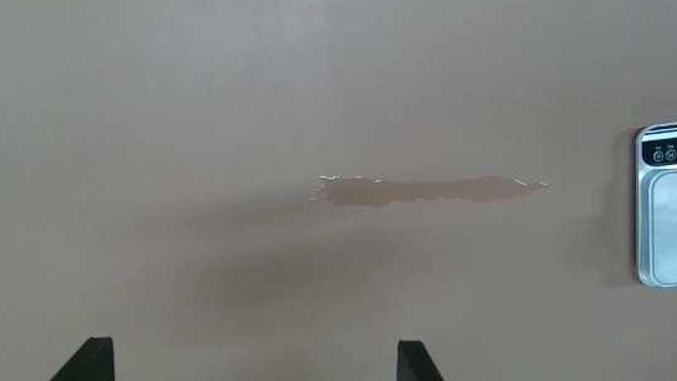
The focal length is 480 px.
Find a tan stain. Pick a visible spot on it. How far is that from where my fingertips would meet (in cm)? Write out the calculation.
Where the fingertips would meet: at (257, 351), depth ~ 16.4 cm
Tan stain: at (360, 191), depth ~ 59.5 cm
Ahead = object depth - fingertip depth = 59.5 - 16.4 = 43.1 cm
Right of the fingertips ~ 10.0 cm
Down from the fingertips ~ -3.4 cm
Total distance = sqrt(ahead**2 + right**2 + down**2) = sqrt(43.1**2 + 10.0**2 + (-3.4)**2) = 44.4 cm
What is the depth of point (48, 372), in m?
0.638
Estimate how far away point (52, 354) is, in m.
0.634
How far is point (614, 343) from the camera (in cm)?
62.6
